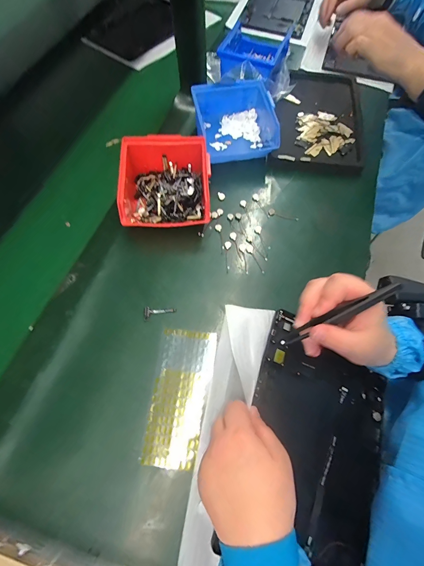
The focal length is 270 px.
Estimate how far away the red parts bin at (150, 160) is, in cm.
40.0
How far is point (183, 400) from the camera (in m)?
0.318
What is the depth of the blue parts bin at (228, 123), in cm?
45.5
